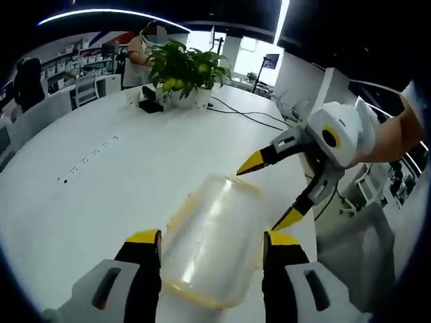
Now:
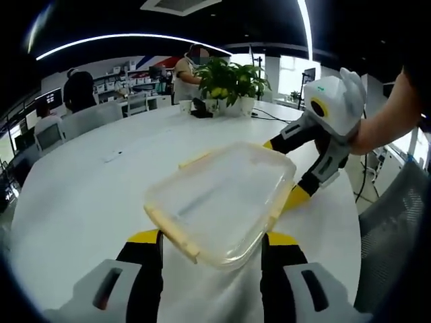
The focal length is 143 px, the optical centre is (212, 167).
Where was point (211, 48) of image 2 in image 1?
[169, 24]
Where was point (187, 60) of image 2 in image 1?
[141, 38]
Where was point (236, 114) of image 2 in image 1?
[189, 106]
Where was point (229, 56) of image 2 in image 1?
[188, 33]
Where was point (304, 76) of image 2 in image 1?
[265, 60]
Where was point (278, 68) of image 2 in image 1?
[237, 48]
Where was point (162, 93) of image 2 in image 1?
[113, 71]
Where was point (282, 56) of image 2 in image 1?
[244, 38]
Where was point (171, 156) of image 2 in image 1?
[121, 186]
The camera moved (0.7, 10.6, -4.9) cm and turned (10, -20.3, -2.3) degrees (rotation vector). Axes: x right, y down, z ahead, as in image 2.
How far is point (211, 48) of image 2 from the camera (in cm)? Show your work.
In image 1: (169, 24)
Lens distortion: too large to triangulate
Depth by eye ≈ 454.1 cm
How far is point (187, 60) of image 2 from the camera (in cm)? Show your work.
In image 1: (141, 38)
Lens distortion: too large to triangulate
Depth by eye ≈ 119.6 cm
